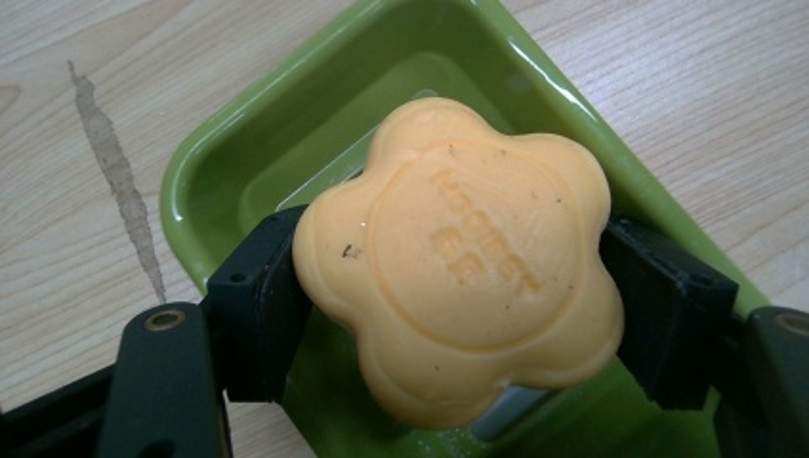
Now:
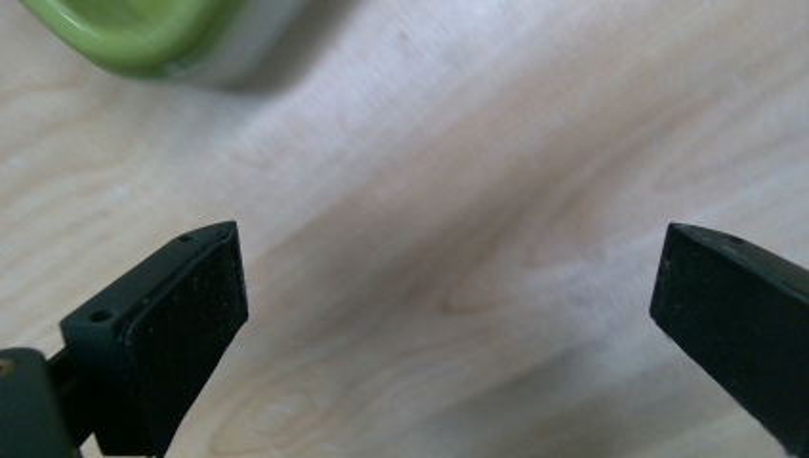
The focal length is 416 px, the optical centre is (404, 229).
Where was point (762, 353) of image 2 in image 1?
on the gripper
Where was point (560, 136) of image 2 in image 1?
out of view
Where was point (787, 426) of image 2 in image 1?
on the gripper
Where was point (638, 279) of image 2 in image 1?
out of view
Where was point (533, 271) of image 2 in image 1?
out of view
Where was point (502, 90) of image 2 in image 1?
out of view
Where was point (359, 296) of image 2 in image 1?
out of view
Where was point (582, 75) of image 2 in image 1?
out of view
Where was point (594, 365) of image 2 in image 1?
out of view
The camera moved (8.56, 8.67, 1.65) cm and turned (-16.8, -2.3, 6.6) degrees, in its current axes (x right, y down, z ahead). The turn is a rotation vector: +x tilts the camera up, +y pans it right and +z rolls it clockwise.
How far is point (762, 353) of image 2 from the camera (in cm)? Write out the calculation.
Same point in image 1: it moves with the camera, so can't triangulate
Depth: about 6.5 cm
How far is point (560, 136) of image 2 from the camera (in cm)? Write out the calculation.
Same point in image 1: out of view, so can't triangulate
Depth: about 11.0 cm
